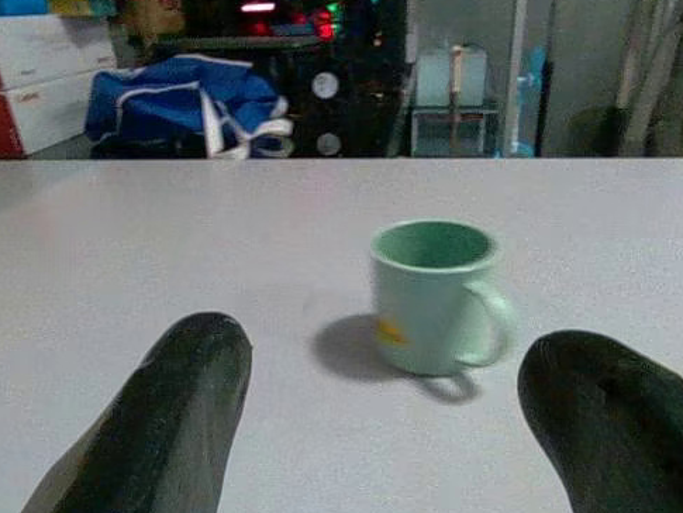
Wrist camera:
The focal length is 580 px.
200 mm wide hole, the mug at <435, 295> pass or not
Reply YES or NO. YES
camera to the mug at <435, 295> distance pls About 33 cm from the camera.
